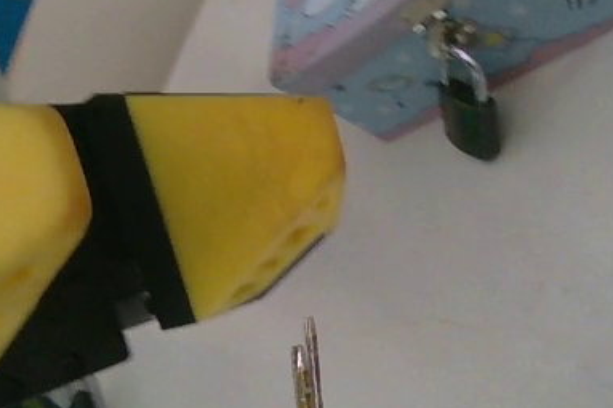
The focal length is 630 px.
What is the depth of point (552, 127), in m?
0.26
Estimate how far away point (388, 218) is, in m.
0.33
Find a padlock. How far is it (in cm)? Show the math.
Position in the image: (471, 122)
Edges: (460, 47), (476, 158)
Size in pixels = sqrt((476 - 460)^2 + (158 - 47)^2) = 112 px
True size: about 4.9 cm
Distance = focal length * true size / size in pixels = 630 * 4.9 / 112 = 27.6 cm
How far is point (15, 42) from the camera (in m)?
0.61
